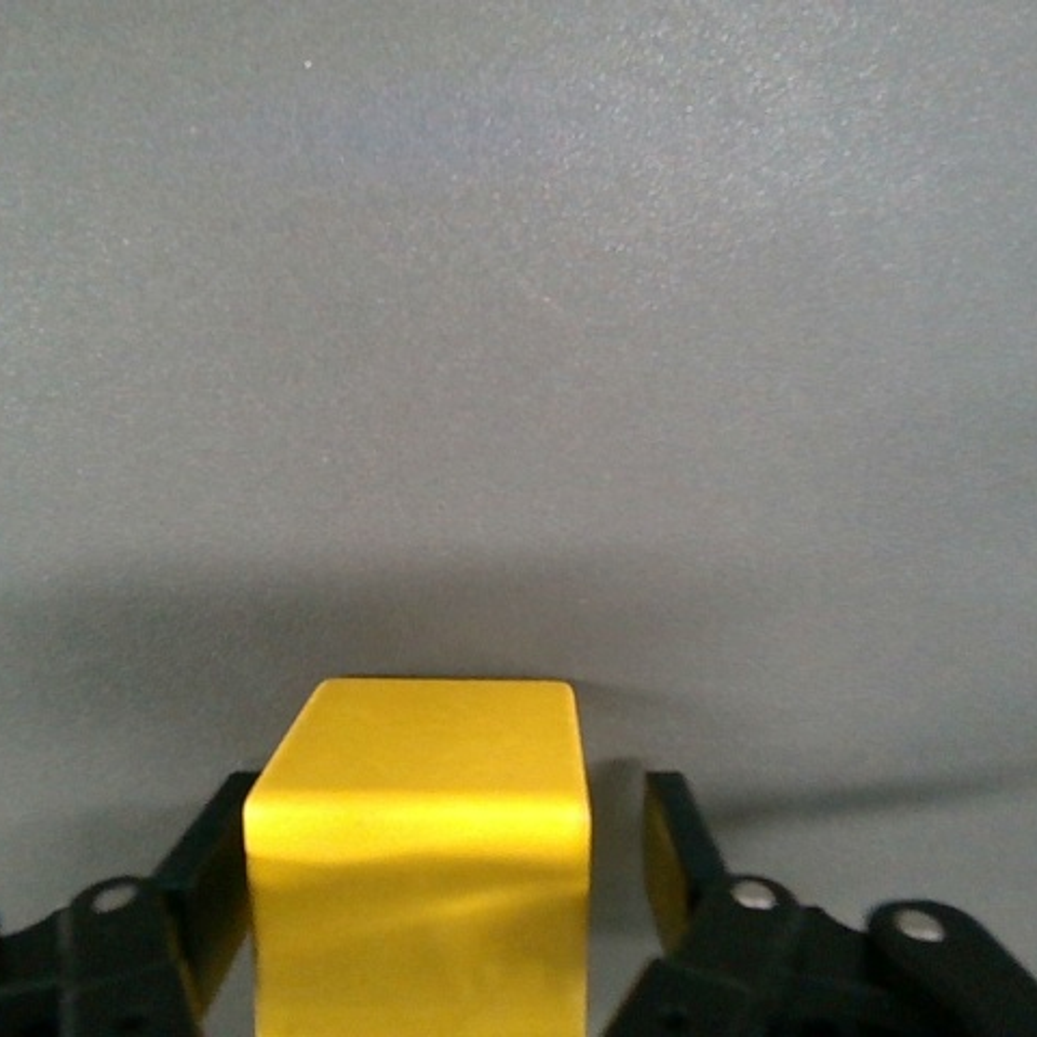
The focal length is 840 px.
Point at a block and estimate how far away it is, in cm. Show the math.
Location: (418, 809)
Edges: (247, 857), (588, 857)
Span in pixels = 588 − 247 = 341 px
True span ≈ 4.4 cm
Distance = focal length × true span / span in pixels = 840 × 4.4 / 341 = 10.8 cm
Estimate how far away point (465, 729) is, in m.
0.13
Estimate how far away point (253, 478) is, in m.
0.16
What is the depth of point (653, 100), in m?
0.15
